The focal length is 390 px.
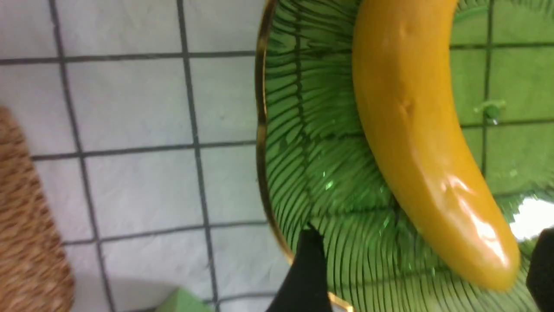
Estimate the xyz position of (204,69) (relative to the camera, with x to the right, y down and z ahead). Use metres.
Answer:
(-0.032, -0.039, 0.167)

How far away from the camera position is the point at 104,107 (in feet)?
0.532

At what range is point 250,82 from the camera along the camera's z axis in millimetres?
171

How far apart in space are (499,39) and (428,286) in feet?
0.408

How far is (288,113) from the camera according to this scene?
0.174 m

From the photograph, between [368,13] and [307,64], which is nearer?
[368,13]

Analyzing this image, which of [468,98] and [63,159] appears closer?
[63,159]

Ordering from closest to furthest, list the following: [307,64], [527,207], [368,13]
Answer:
[368,13]
[307,64]
[527,207]

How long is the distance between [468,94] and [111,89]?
0.162 metres

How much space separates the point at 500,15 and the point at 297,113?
0.107 m

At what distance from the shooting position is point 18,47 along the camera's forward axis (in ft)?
0.500

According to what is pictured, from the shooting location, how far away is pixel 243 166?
0.177m

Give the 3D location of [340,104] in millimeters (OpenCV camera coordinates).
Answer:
(28, -26, 176)

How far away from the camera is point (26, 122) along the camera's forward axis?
0.156 meters

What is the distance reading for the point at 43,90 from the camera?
0.157 m

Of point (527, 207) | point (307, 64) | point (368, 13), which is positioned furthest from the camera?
point (527, 207)

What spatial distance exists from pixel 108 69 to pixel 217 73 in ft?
0.144

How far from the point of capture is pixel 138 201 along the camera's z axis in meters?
0.171

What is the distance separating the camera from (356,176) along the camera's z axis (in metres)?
0.183

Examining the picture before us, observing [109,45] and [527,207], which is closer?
[109,45]

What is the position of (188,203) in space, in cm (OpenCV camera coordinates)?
(-4.0, 1.9, 17.5)

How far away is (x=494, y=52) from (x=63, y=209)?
0.207 metres

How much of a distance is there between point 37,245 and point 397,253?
0.527 ft
